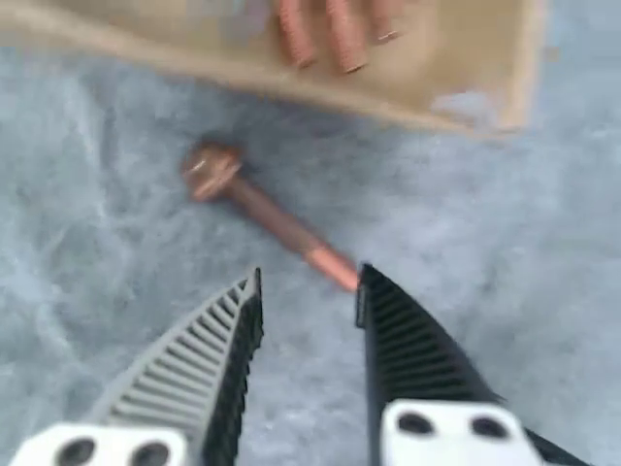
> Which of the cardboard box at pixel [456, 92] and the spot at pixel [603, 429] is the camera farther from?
The spot at pixel [603, 429] is further away.
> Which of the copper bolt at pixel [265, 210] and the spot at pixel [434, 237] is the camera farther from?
The spot at pixel [434, 237] is further away.
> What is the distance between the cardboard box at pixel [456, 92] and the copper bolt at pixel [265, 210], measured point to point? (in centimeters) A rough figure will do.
Looks like 8cm.
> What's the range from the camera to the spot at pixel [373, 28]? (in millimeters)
Its depth is about 154mm.
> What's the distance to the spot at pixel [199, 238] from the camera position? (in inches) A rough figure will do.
About 5in from the camera.
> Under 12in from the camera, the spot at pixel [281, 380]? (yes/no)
Yes
